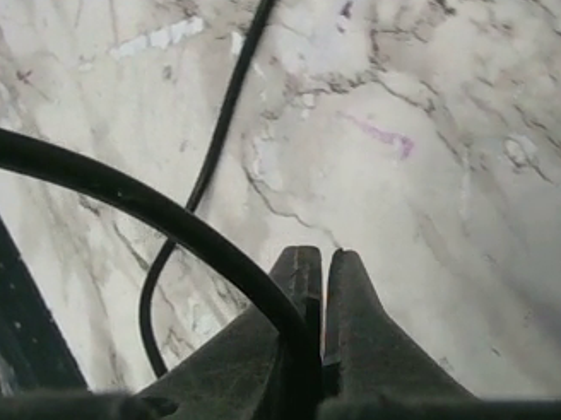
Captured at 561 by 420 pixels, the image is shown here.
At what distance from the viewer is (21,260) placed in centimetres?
36.7

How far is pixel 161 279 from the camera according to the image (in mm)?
275

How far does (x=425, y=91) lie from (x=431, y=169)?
1.9 cm

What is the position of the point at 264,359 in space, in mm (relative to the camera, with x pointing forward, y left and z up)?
(90, 2, -18)

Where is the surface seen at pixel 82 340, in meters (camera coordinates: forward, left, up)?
(0.328, 0.083, -0.055)

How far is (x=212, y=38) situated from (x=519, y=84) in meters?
0.110

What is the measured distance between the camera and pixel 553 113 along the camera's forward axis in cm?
15.0

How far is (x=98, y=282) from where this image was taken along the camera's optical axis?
0.311 m

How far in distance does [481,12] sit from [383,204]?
54 millimetres

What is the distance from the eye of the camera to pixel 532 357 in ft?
0.530

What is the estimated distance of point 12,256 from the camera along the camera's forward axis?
14.84 inches

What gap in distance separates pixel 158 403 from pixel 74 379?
27.9 centimetres

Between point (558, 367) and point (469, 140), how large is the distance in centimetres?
5.4

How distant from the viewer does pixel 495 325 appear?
0.551 feet

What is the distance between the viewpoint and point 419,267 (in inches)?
7.19

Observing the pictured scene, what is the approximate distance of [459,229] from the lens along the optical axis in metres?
0.172

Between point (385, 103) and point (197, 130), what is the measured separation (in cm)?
8.2

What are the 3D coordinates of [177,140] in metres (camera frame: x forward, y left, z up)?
(0.256, 0.034, 0.024)
